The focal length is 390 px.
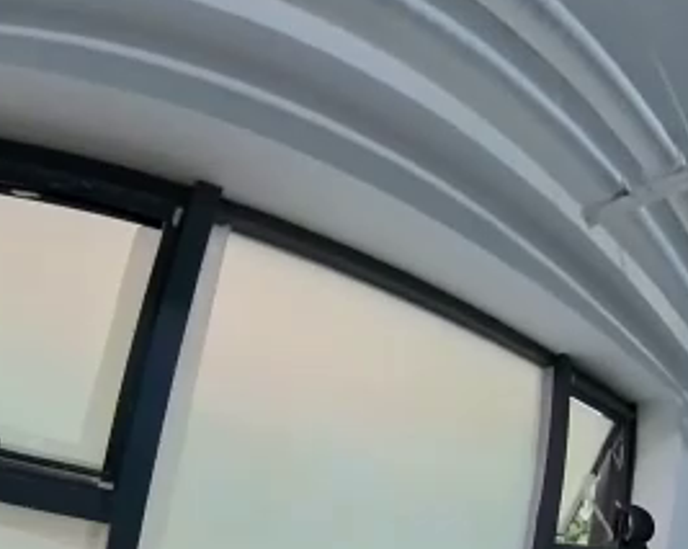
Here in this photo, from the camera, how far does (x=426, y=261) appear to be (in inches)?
54.90

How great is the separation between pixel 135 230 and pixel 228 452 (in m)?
0.721

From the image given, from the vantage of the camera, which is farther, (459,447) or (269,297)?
(459,447)

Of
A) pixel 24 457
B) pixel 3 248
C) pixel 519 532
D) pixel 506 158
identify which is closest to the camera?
pixel 24 457

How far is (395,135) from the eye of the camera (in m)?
1.211

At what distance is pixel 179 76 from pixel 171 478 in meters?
1.032

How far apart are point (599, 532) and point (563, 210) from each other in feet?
6.281

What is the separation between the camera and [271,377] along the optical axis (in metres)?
1.115

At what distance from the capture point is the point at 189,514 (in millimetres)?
831

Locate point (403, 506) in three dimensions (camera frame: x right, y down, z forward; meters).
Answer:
(0.237, 0.771, 1.191)

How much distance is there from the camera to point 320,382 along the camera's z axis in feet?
3.921

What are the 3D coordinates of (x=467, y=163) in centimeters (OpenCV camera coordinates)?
(39.0, -35.9, 131.0)

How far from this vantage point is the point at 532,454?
1648 mm

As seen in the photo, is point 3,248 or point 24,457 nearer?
point 24,457

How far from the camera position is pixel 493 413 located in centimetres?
158.1

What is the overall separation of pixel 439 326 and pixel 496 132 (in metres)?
0.724

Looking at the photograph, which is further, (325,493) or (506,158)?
(506,158)

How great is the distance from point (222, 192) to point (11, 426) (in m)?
0.924

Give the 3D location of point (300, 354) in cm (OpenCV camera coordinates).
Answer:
(-13.2, 24.2, 119.6)

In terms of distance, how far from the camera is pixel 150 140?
0.980m

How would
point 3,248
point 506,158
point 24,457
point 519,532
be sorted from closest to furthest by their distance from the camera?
point 24,457 → point 3,248 → point 506,158 → point 519,532

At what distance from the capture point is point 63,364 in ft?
2.930

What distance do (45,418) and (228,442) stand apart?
0.540 meters
